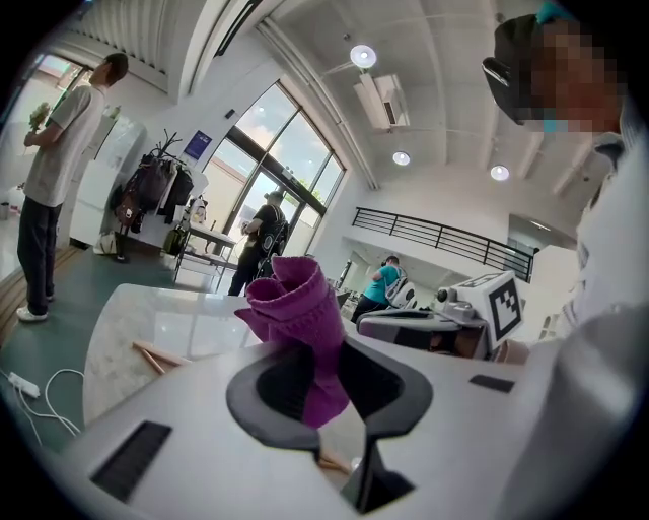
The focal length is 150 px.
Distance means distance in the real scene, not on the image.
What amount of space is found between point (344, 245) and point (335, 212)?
4.636 feet

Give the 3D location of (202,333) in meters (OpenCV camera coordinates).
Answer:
(-0.314, 0.189, 0.314)

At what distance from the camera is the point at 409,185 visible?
4.914m

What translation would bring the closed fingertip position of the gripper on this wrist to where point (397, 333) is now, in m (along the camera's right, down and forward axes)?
(0.066, 0.021, 0.029)

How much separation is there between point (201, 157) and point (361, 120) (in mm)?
4853

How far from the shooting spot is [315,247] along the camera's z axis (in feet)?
15.605

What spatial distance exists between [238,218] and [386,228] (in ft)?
14.742

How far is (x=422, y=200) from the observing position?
4559 mm

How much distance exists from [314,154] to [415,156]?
3716 mm

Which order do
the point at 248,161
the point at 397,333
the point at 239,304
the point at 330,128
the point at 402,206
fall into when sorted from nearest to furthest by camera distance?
1. the point at 397,333
2. the point at 239,304
3. the point at 248,161
4. the point at 330,128
5. the point at 402,206

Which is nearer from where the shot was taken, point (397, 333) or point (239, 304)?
point (397, 333)

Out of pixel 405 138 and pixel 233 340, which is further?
pixel 405 138

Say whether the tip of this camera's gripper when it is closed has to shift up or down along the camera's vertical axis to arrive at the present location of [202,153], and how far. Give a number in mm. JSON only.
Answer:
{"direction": "up", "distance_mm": 1870}

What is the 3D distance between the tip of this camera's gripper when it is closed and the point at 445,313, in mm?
155

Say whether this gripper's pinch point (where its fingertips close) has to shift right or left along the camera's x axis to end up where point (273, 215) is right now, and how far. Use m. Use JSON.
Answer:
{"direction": "left", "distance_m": 0.581}

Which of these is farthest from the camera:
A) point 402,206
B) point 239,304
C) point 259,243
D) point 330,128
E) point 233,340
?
point 402,206

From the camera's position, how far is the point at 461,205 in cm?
381.0

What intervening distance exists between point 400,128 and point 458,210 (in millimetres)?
3255

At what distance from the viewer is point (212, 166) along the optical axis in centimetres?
230.4

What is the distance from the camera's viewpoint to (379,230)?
5137mm

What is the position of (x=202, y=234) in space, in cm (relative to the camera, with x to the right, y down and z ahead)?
(-163.0, -35.7, 173.3)

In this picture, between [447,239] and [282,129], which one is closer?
[282,129]

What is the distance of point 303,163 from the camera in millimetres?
3834

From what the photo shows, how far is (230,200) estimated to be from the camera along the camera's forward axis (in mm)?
2828

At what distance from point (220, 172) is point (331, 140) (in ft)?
10.859

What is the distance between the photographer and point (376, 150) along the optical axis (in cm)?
504.7

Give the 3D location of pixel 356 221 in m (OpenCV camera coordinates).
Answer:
(1.246, -1.478, 5.680)
